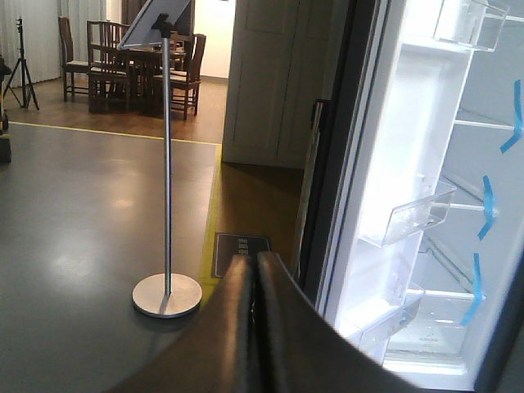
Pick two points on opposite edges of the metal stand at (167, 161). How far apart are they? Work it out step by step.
Real size: about 105.2 cm
Edge pixels: (167, 22), (167, 317)
Apparent size = 317 - 22 = 295 px
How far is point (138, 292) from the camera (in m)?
1.62
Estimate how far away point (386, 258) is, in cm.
98.5
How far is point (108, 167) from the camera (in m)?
3.08
